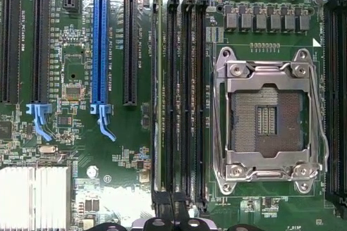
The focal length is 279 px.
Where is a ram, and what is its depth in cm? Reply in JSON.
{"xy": [158, 94], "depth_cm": 18.9}
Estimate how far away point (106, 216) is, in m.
0.190
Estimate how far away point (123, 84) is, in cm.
19.3
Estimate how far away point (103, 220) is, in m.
0.190
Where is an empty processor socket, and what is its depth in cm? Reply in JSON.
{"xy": [266, 119], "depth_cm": 19.5}
